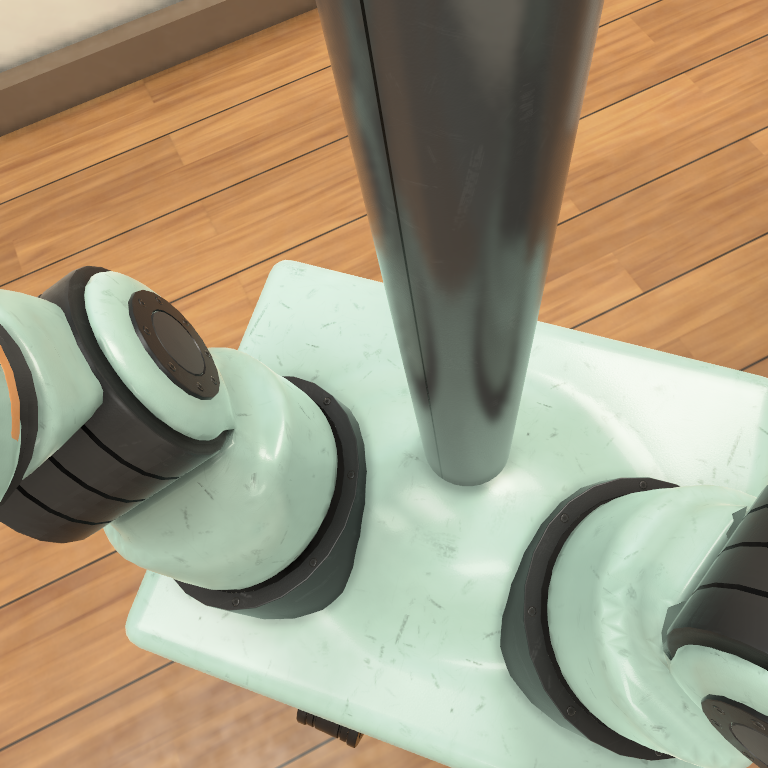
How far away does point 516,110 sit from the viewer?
0.421 feet

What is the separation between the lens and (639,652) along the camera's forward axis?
1.089ft

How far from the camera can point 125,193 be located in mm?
1774

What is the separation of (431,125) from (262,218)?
5.384ft

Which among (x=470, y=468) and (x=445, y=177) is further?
(x=470, y=468)

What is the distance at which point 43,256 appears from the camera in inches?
67.45

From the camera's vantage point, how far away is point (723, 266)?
155.5 centimetres

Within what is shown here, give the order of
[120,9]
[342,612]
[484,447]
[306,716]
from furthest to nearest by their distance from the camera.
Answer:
[120,9] → [306,716] → [342,612] → [484,447]

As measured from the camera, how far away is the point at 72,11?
1791 millimetres

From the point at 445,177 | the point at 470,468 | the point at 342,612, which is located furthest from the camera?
the point at 342,612

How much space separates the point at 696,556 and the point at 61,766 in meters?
1.29

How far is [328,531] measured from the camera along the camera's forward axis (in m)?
0.43

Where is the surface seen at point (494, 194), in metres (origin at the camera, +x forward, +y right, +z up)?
(0.151, 0.023, 0.039)

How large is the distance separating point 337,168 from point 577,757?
1.54 m

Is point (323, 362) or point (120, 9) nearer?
point (323, 362)

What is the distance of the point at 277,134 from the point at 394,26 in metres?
1.81

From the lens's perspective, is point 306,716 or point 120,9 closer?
point 306,716

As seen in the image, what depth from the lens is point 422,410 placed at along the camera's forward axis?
0.32 m

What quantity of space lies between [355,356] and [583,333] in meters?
0.16

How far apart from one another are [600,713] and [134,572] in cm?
118.1

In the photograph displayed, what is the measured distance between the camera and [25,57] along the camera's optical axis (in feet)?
6.01

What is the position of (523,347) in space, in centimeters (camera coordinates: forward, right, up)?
(25.1, 4.8, 1.3)

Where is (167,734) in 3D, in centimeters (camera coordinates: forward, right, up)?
(125.7, -37.4, -60.5)
